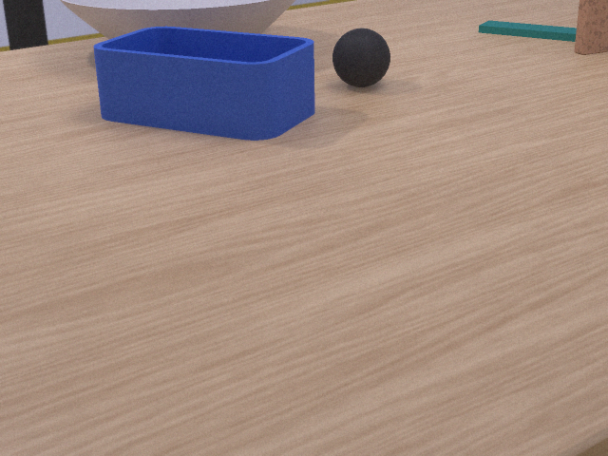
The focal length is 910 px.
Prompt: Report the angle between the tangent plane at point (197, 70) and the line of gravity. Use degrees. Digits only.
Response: 0

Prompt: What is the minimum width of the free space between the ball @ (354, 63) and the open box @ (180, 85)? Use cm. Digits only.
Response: 4.5

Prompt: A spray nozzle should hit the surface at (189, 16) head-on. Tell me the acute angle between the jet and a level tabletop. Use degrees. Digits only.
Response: 42

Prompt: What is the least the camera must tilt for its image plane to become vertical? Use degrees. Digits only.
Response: 24

